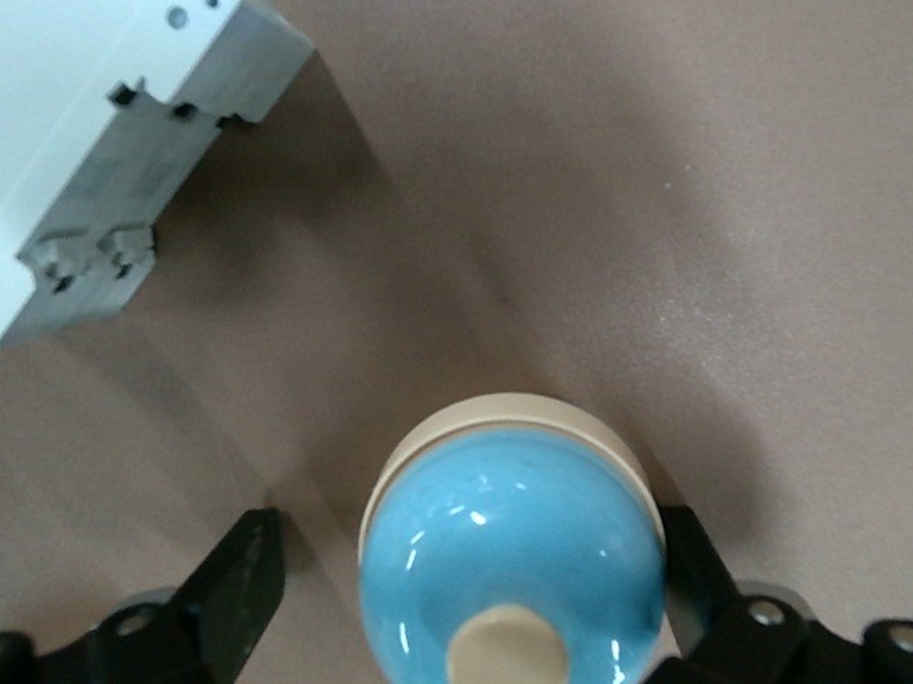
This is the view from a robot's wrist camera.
1. Which direction should the gripper move sideways to give the blue bell near (x=516, y=539) a wide berth? Answer in JSON.
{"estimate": "left"}
2. How should the gripper move laterally to back off from the white breaker near (x=86, y=93): to the right or to the left? Answer in JSON.
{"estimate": "right"}
3. If you start at the white breaker near (x=86, y=93) and move toward the blue bell near (x=516, y=539) in the picture, do you go down or up? Answer in JSON.
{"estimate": "down"}
